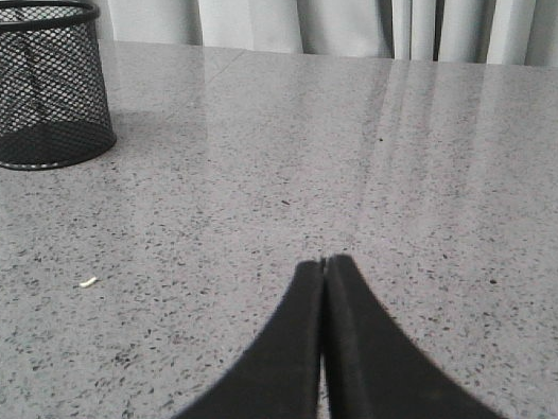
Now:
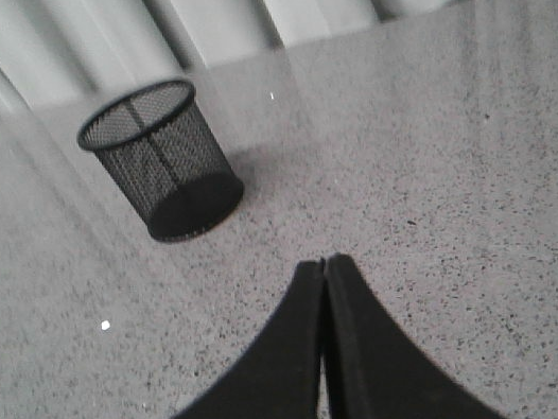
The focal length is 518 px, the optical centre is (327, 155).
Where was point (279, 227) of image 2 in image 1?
[143, 180]
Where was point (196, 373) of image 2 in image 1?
out of view
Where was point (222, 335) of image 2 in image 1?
[37, 259]
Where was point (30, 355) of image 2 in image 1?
out of view
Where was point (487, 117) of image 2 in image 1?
[381, 140]
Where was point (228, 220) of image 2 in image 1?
[87, 163]
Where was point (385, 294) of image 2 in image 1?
[239, 254]
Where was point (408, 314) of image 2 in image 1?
[258, 273]
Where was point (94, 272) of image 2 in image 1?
out of view
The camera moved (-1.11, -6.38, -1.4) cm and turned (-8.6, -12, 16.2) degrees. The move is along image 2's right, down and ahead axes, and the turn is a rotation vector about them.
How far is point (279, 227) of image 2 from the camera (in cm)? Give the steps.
In image 1: (143, 180)
Lens distortion: small
Without the rotation = (143, 180) rotated by (8.6, 12, -16.2) degrees = (260, 137)
Shift in y = 137 - 227 = -90 px
Pixels from centre = 137 - 155 = -18 px
Depth = (focal length * move down - pixels from centre * move ahead) / shift = (518 * (-6.38) - (-18) * (-1.4)) / (-90) = (-3304.84 - 25.2) / (-90) = -3330.04 / (-90) = 37.0 cm
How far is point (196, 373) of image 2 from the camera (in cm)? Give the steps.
In image 1: out of view, so can't triangulate
Estimated depth: about 28.7 cm
